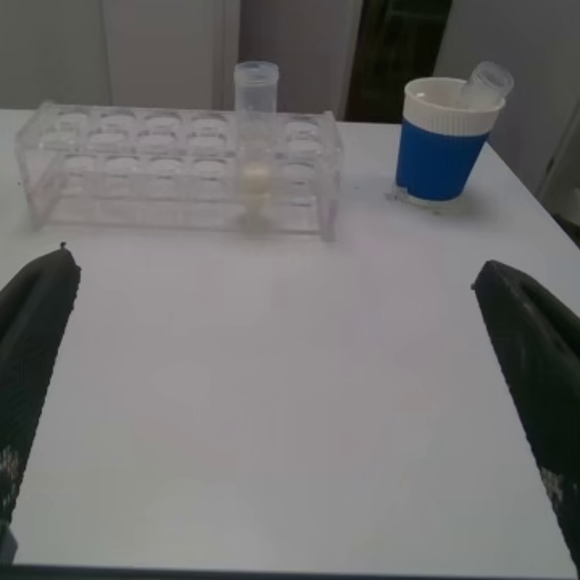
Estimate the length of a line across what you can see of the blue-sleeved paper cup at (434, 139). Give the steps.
Physical size ≈ 10.5 cm
Edge pixels: (408, 197), (461, 81)
Size in the image = √((461 − 408)² + (197 − 81)²) = 128 px
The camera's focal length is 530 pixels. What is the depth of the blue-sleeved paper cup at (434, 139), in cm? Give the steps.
Distance from the camera = focal length × physical size / size in the image = 530 × 10.5 / 128 = 43.5 cm
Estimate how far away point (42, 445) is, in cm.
26.6
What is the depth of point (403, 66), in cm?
279.3
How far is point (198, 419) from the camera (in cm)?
28.0
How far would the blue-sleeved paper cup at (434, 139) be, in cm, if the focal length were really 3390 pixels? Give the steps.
Distance from the camera = focal length × physical size / size in the image = 3390 × 10.5 / 128 = 278.1 cm
